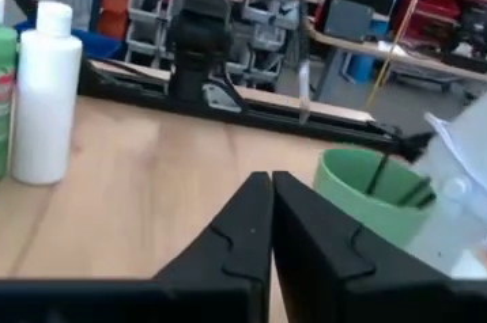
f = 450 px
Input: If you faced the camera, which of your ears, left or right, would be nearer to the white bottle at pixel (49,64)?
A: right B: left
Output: A: right
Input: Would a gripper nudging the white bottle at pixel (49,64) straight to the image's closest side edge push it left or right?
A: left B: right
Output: A: left
